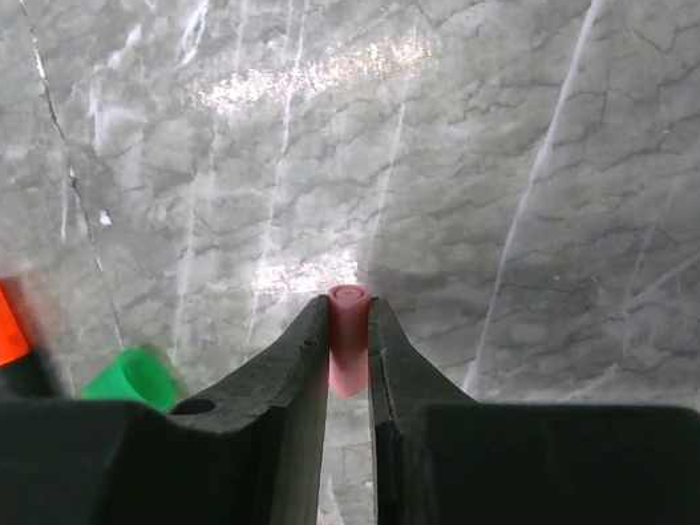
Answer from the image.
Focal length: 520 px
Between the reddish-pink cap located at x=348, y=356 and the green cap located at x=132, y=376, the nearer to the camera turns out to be the reddish-pink cap.
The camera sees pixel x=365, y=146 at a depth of 15.3 cm.
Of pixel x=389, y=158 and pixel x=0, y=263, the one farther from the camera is pixel x=0, y=263.
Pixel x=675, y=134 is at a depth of 12.6 cm.
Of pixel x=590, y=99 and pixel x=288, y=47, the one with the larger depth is pixel x=288, y=47.
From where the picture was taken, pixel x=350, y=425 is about 18.5 cm away.
